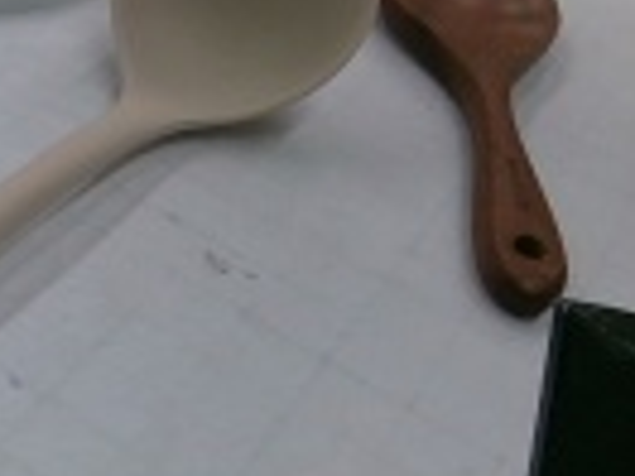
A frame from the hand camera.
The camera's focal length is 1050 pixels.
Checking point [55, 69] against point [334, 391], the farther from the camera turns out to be point [55, 69].
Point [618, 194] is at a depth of 381 millimetres.
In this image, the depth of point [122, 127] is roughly 312 millimetres.
